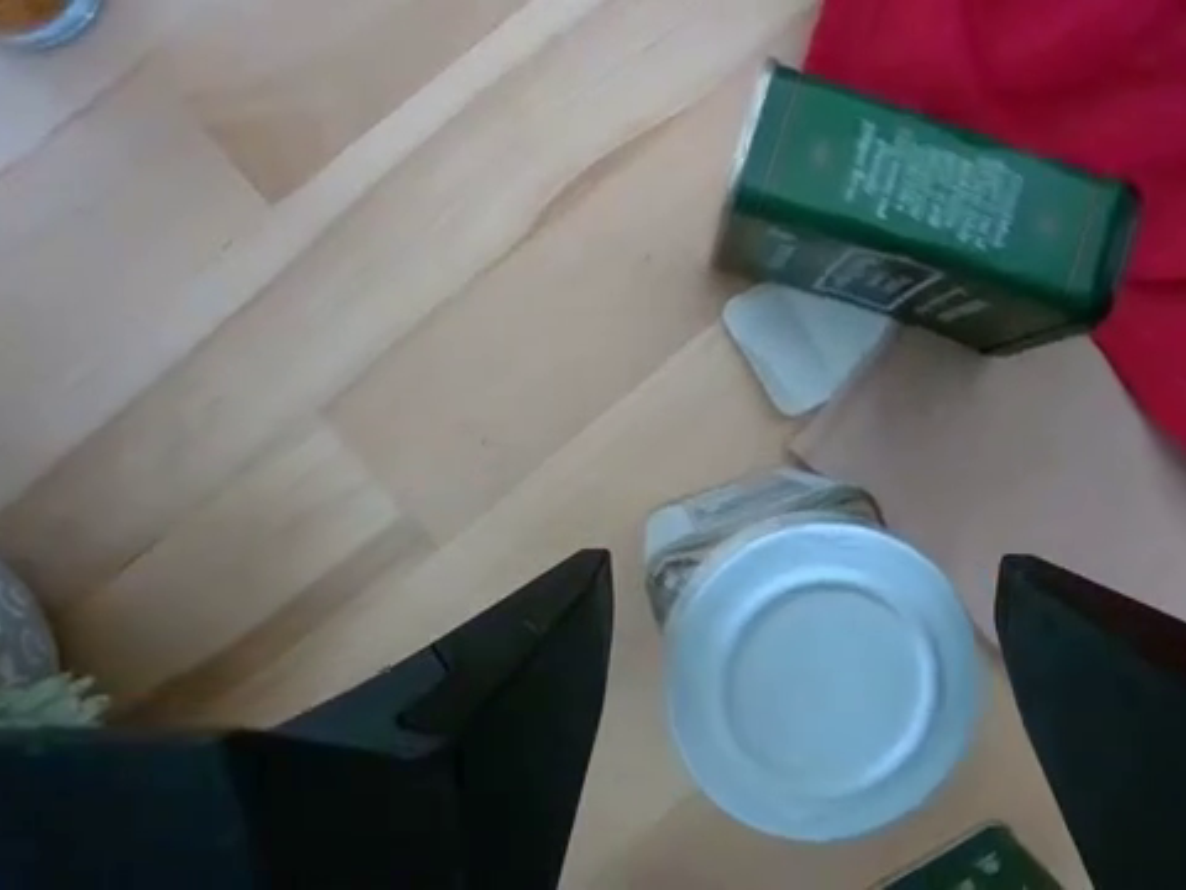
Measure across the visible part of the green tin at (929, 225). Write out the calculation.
True span ~ 8.1 cm
Edge pixels: (738, 162), (1115, 288)
Apparent span = sqrt((1115 - 738)**2 + (288 - 162)**2) = 397 px
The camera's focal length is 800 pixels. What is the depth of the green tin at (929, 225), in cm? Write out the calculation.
Depth = focal length * true span / apparent span = 800 * 8.1 / 397 = 16.3 cm
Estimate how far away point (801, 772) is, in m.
0.11
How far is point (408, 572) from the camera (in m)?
0.21
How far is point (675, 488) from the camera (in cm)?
21.7
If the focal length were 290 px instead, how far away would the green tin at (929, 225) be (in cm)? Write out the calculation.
Depth = focal length * true span / apparent span = 290 * 8.1 / 397 = 5.9 cm
